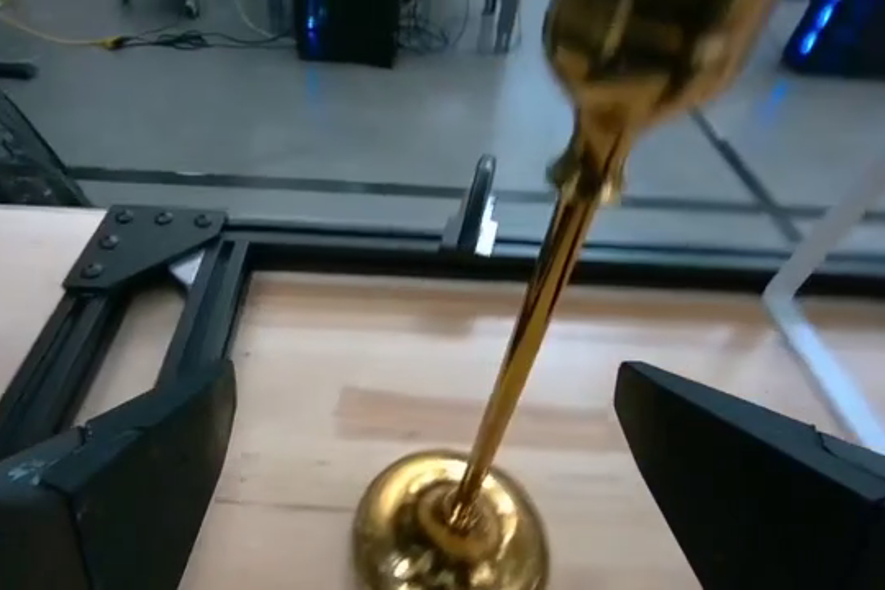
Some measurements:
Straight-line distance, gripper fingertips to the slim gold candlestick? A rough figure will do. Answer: My estimate: 3 inches.
